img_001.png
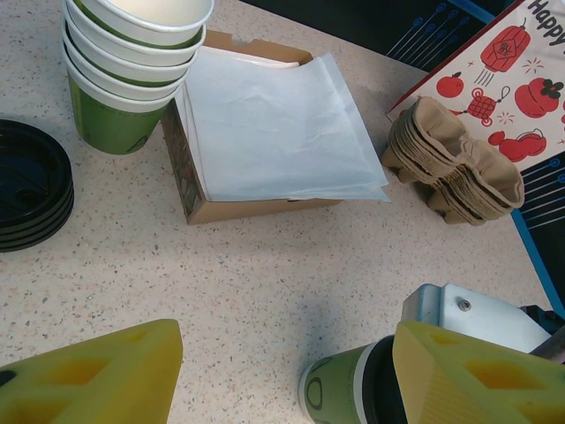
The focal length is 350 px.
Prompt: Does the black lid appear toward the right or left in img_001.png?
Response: Left

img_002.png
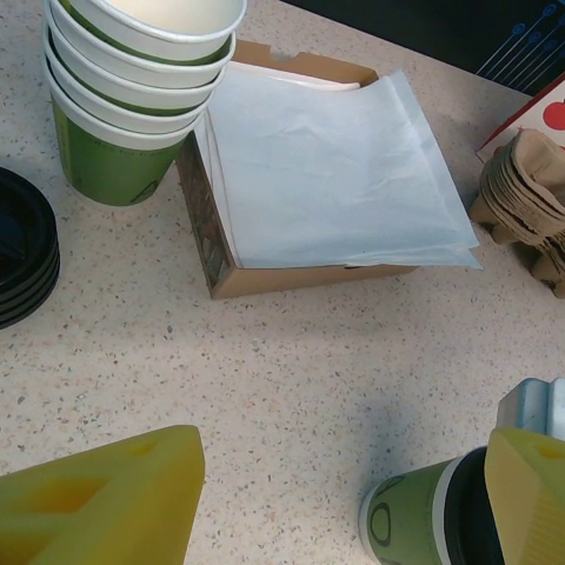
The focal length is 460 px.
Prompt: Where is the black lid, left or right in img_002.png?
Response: Left

